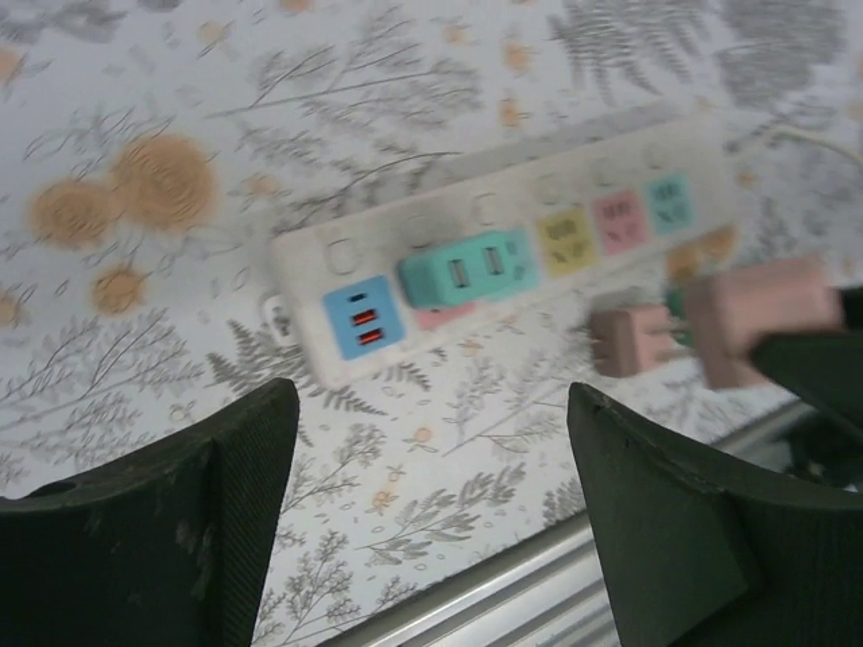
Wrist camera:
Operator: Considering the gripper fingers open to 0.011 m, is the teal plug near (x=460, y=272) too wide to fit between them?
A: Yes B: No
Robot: A
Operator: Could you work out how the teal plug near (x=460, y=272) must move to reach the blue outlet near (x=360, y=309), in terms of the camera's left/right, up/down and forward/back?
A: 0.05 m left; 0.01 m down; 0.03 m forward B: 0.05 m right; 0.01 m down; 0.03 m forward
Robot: A
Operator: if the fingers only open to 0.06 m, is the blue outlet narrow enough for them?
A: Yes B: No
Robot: A
